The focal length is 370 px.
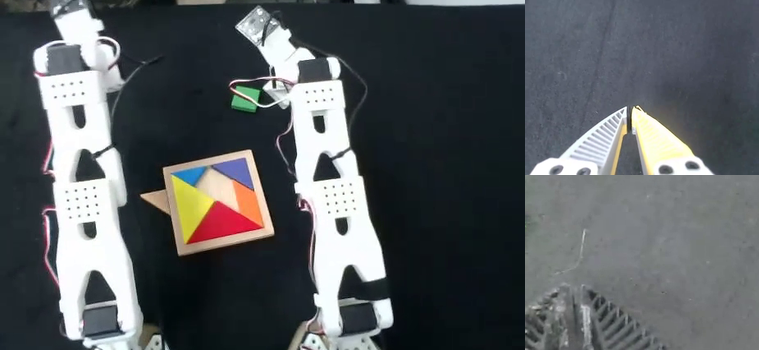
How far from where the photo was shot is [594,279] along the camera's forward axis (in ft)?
0.52

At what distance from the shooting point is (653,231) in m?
0.17

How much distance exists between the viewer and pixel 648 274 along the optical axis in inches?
6.54

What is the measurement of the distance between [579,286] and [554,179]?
0.149ft

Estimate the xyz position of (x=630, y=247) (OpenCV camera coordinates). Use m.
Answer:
(-0.005, -0.006, 0.162)

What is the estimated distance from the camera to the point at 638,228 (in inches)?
6.41

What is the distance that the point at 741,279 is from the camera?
0.603 feet

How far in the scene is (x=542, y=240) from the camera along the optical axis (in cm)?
14.8

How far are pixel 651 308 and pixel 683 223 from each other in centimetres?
4.1

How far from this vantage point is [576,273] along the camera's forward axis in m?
0.15

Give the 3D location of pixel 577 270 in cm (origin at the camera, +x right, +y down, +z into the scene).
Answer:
(-2.7, 0.3, 15.4)

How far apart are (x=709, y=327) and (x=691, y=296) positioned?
0.02 m

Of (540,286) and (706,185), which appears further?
(706,185)

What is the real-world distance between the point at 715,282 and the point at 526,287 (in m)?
0.09

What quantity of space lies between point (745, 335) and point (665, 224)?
0.222 feet

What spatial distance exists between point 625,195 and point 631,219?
0.01m

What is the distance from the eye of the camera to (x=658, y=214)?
16.6 centimetres

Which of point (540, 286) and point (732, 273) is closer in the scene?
point (540, 286)

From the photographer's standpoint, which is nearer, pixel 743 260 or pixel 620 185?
pixel 620 185

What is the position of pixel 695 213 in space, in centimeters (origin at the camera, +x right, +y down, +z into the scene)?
(2.4, -2.2, 17.2)

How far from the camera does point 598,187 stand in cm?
15.5
